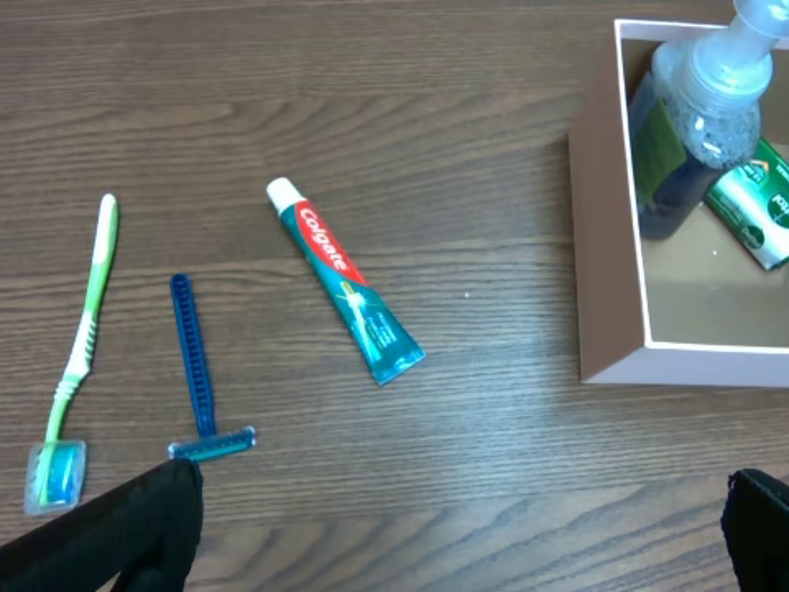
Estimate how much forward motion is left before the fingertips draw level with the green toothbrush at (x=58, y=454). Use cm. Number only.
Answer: 14.7
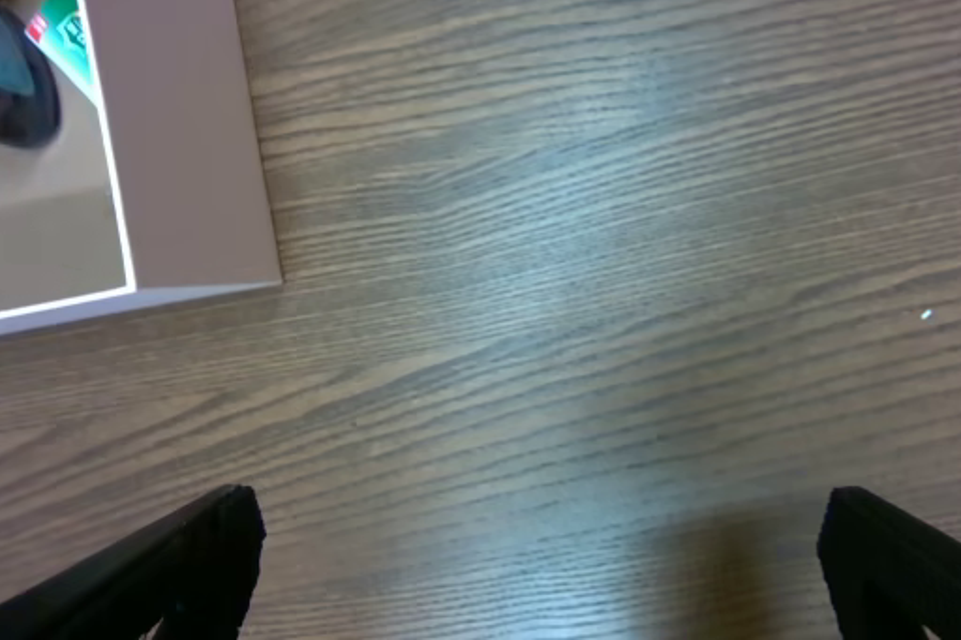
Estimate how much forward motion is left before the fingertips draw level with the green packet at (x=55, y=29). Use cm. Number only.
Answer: 25.2
